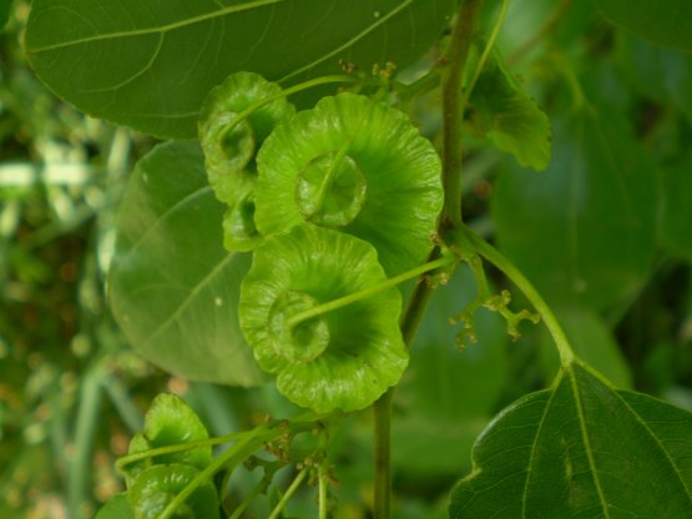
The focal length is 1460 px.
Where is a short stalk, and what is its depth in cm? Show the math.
Position in the image: (368, 291)
Endpoints: (287, 323), (453, 258)
Apparent span = sqrt((453 - 287)^2 + (323 - 258)^2) = 178 px
True span ≈ 1.9 cm
Depth = focal length * true span / apparent span = 1460 * 1.9 / 178 = 15.6 cm
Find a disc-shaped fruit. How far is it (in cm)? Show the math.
Position in the image: (332, 336)
Endpoints: (279, 233), (367, 406)
Apparent span = sqrt((367 - 279)^2 + (406 - 233)^2) = 194 px
True span ≈ 2.1 cm
Depth = focal length * true span / apparent span = 1460 * 2.1 / 194 = 15.8 cm
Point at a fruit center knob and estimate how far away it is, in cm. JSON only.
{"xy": [331, 190], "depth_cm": 15.9}
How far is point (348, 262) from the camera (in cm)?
15.6
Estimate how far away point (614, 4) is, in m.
0.181
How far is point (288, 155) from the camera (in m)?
0.164
